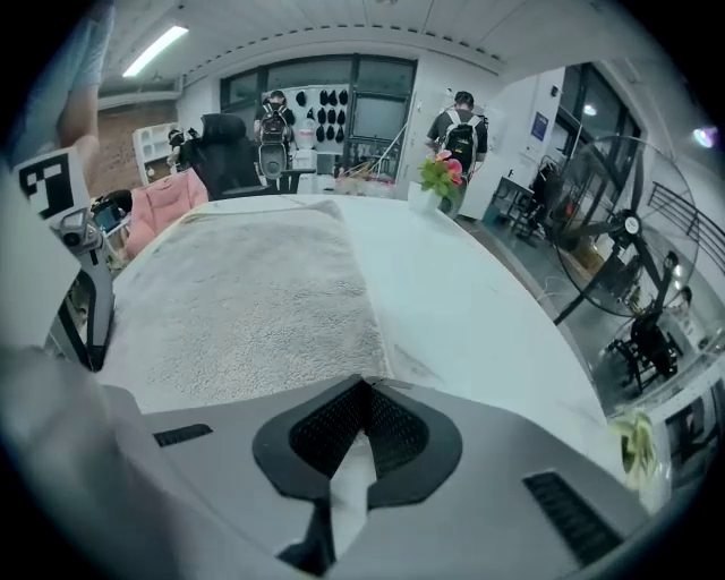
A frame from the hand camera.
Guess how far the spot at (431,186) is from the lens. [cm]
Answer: About 32.7 centimeters.
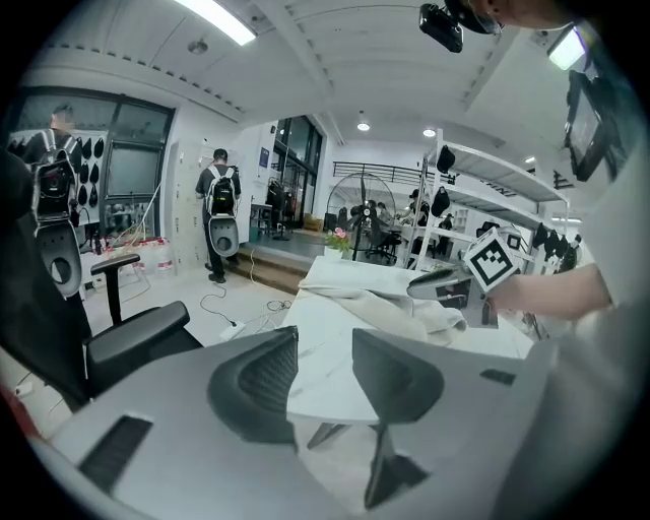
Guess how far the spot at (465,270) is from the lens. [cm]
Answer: About 21.2 centimeters.
